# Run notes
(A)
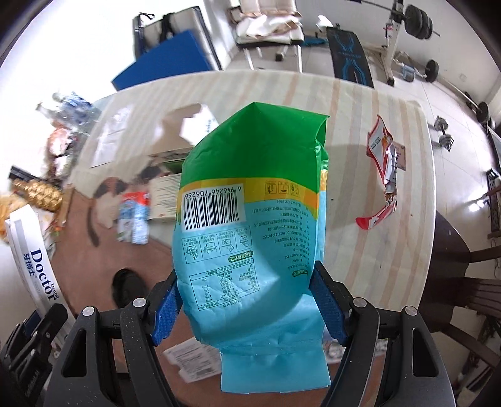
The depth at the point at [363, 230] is 0.222 meters.
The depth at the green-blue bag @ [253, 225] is 0.091 meters.
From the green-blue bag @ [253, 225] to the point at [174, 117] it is 0.217 meters.
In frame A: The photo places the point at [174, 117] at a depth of 0.225 meters.
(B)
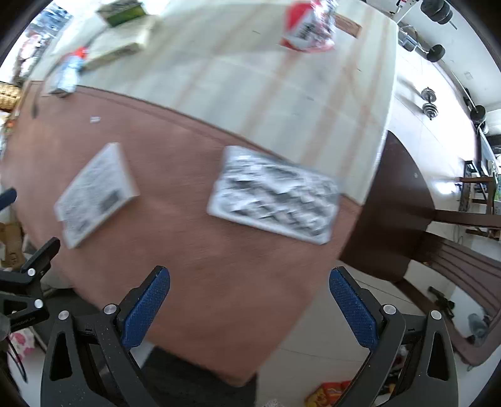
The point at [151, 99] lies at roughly 0.170 meters from the camera.
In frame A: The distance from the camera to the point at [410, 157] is 0.224 meters.
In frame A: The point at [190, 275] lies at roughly 0.084 meters from the camera.
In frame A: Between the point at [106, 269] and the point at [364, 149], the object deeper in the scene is the point at [106, 269].
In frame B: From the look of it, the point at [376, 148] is 0.171 meters from the camera.
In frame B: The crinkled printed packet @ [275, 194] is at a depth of 0.171 meters.
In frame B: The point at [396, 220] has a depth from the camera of 0.471 meters.
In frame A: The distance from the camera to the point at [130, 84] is 0.642 meters.
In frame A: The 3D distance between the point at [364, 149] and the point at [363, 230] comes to 0.125 meters.
